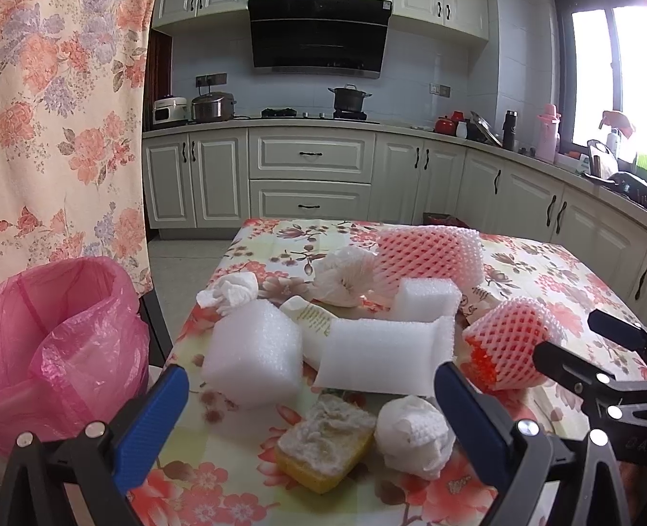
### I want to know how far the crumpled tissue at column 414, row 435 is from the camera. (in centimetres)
13.6

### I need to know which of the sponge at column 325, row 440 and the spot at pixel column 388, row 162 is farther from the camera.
spot at pixel column 388, row 162

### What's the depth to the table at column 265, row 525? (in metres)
0.132

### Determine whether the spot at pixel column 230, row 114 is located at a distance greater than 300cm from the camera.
no

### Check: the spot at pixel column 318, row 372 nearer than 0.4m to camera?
yes

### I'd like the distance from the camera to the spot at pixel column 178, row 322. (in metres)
1.193

